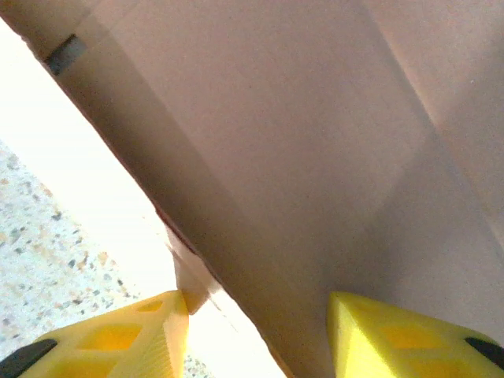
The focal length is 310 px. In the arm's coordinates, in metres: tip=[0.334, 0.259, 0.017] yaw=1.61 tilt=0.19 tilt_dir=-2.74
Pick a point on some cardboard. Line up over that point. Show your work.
Cardboard: pixel (316, 141)
Spot straight below the gripper: (259, 292)
Gap right in the picture ≈ 0.016 m
Gap up in the picture ≈ 0.048 m
Picture right, in the arm's axes = (cos(yaw), sin(yaw)) = (cos(1.61), sin(1.61)) = (-0.039, 0.999)
Picture up, in the arm's axes = (-sin(yaw), cos(yaw)) = (-0.999, -0.039)
Move = gap right × picture right + gap up × picture up = 0.016 × (-0.039, 0.999) + 0.048 × (-0.999, -0.039) = (-0.049, 0.014) m
Target = tip + move = (0.334, 0.259) + (-0.049, 0.014) = (0.285, 0.273) m
Length of the move = √((-0.049)² + 0.014²) = 0.051 m
Lined up already (within 0.02 m)? 0.051 ≥ 0.02, so no
